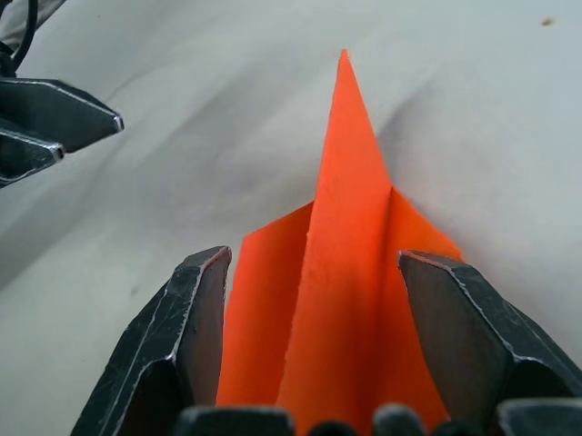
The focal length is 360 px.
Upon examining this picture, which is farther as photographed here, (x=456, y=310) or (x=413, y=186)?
(x=413, y=186)

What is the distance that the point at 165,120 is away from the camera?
0.23 metres

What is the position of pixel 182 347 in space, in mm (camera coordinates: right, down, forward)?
(-19, 23, 62)

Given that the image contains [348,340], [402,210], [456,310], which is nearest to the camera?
[456,310]

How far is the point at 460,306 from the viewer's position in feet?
0.24

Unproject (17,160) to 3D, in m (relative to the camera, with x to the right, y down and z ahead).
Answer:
(-0.104, -0.021, 0.133)

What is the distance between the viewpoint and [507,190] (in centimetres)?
12.0

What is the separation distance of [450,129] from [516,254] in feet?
0.18

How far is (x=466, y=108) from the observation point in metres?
0.14

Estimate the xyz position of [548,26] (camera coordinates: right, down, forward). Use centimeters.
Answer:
(10.3, -7.6, 14.1)

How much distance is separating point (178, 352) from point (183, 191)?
14.2 cm

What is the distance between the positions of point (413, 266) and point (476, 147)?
0.06 m

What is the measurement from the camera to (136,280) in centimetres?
18.7

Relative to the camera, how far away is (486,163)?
0.13m

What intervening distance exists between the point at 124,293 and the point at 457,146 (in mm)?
174

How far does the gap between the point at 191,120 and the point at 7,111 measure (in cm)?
9.2

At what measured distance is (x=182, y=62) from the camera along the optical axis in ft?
0.81

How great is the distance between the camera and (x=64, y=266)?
220 mm

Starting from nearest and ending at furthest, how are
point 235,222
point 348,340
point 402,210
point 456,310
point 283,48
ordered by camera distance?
1. point 456,310
2. point 348,340
3. point 402,210
4. point 235,222
5. point 283,48

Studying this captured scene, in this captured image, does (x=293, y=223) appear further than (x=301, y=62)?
No

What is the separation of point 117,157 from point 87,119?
98 mm

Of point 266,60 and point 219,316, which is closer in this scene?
point 219,316

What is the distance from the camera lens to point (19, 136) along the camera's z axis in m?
0.13
